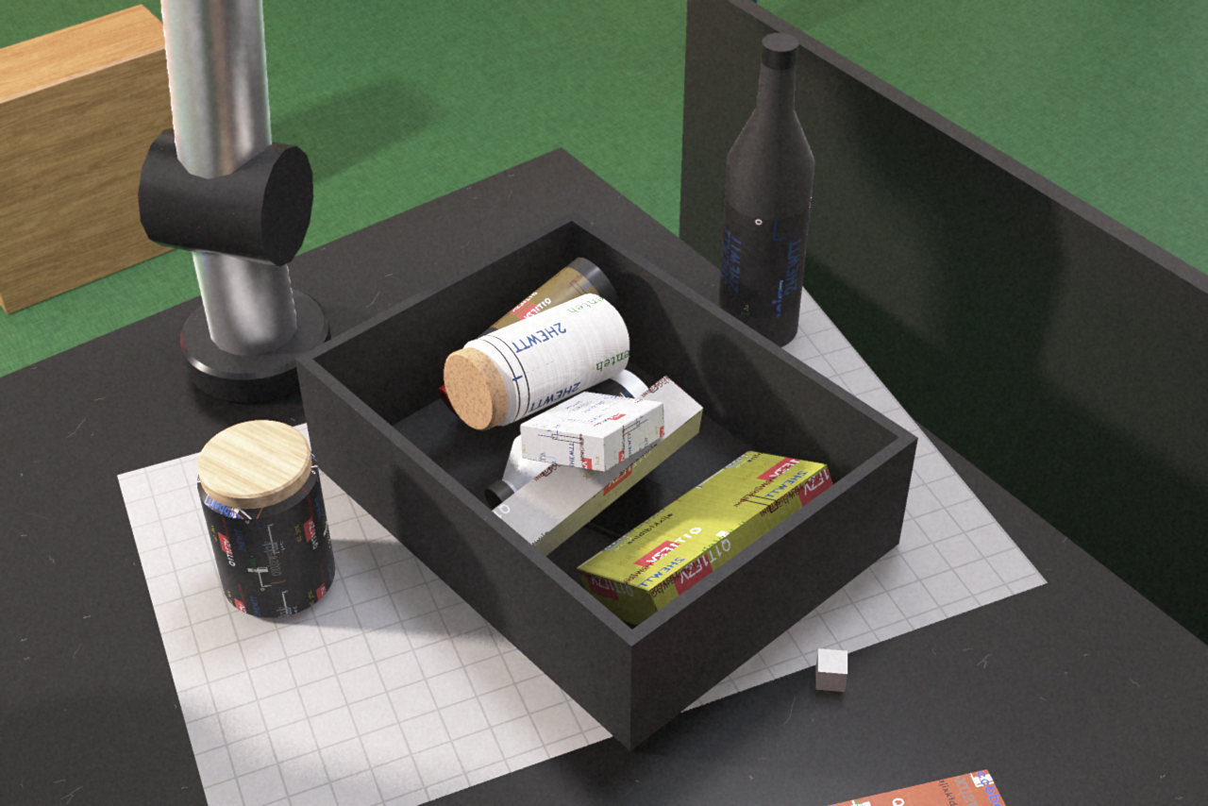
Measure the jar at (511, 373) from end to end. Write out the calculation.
True size ≈ 15.3 cm
Endpoints: (449, 399), (624, 327)
Apparent size = √((624 − 449)² + (399 − 327)²) = 189 px
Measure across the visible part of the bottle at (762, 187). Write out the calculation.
True size ≈ 7.3 cm
Endpoints: (726, 184), (810, 192)
Apparent size = √((810 − 726)² + (192 − 184)²) = 84 px
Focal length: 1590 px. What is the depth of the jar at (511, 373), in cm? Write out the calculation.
Depth = focal length × true size ÷ apparent size = 1590 × 15.3 ÷ 189 = 128.7 cm
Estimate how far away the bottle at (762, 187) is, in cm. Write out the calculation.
Depth = focal length × true size ÷ apparent size = 1590 × 7.3 ÷ 84 = 138.2 cm
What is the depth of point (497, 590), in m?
1.193
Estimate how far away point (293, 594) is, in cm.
122.2
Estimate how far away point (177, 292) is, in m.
2.568
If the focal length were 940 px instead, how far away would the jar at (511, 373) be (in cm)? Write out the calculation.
Depth = focal length × true size ÷ apparent size = 940 × 15.3 ÷ 189 = 76.1 cm
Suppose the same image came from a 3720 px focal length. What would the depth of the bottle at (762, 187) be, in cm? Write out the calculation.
Depth = focal length × true size ÷ apparent size = 3720 × 7.3 ÷ 84 = 323.3 cm
